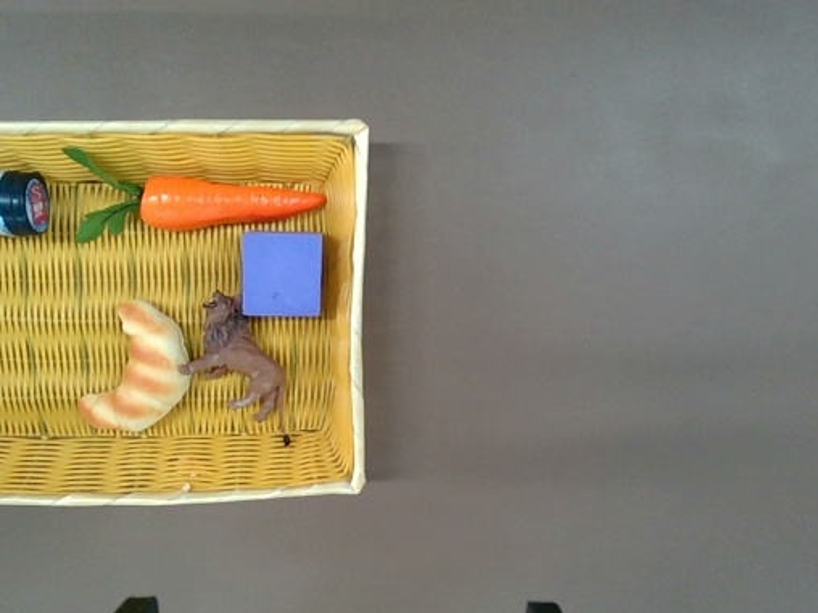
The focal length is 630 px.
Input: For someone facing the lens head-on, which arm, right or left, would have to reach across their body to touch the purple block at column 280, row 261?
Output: left
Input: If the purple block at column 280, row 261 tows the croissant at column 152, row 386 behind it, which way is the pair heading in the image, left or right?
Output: right
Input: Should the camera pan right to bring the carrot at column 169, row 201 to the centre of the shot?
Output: no
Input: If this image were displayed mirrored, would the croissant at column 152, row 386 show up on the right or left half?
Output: right
